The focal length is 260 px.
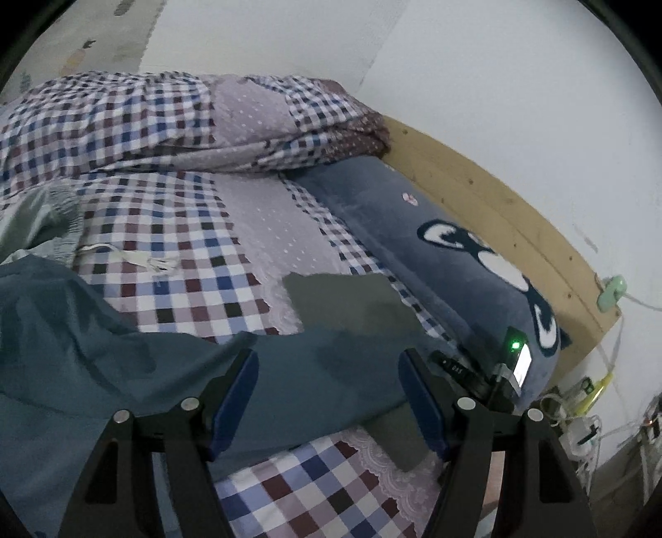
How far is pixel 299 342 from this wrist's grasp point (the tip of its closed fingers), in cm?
22.7

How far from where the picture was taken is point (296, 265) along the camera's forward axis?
0.482 metres

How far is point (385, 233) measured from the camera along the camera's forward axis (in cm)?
64.4

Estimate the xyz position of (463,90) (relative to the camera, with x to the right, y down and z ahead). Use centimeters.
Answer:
(55.3, -79.5, 68.3)

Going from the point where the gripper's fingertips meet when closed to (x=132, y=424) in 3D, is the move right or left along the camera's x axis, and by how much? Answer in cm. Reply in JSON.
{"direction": "left", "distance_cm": 6.1}

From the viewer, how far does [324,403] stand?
0.291 meters

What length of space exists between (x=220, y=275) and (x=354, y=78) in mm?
1287

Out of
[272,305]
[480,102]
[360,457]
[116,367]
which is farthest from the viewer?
[480,102]

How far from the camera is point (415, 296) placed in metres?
0.561

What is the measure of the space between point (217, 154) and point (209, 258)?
0.353 m

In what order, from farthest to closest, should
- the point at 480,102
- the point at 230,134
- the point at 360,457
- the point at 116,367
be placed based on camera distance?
the point at 480,102, the point at 230,134, the point at 360,457, the point at 116,367

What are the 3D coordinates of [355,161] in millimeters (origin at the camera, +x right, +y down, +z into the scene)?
(103, -448, 827)

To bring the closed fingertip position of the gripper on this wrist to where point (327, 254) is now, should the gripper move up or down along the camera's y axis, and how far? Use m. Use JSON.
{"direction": "up", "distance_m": 0.109}

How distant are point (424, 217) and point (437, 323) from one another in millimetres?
297

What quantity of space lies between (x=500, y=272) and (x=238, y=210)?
618mm

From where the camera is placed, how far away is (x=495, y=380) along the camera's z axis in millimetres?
229

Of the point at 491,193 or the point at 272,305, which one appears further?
the point at 491,193

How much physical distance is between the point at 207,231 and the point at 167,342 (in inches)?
9.75

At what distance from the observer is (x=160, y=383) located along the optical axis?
0.213 m

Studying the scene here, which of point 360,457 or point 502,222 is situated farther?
point 502,222

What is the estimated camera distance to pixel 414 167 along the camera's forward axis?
867mm

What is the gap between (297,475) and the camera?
210 millimetres

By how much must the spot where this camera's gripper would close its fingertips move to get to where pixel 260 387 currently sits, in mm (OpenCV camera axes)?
(-76, 83, 143)

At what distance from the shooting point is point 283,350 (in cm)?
32.8

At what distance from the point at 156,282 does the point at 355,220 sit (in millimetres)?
551

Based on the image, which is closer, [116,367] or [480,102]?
[116,367]

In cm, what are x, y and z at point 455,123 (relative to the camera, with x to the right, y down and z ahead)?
(50.8, -63.9, 75.3)
